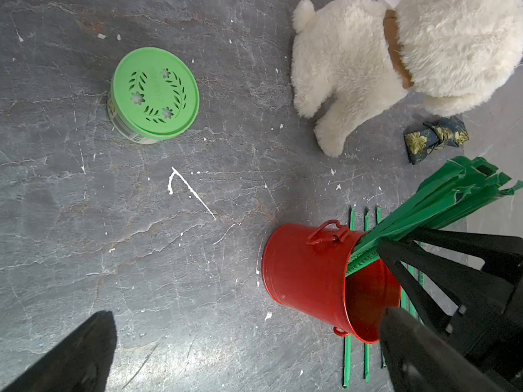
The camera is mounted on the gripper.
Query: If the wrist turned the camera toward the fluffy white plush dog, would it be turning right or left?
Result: right
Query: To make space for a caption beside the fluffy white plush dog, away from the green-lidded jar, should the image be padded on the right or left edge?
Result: right
